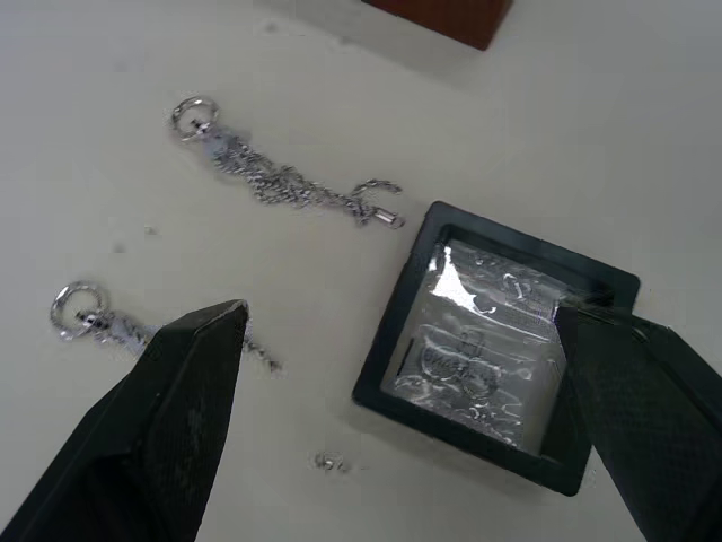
The camera sees pixel column 438, row 387 at a depth of 0.145 m.
The photo places pixel column 623, row 305 at a depth of 0.137 m.
In the real scene, pixel column 362, row 263 and pixel column 623, row 305 are separated by 0.084 m, point to point.
The vector from pixel column 525, row 392 to pixel column 438, row 387 has a length of 0.028 m.
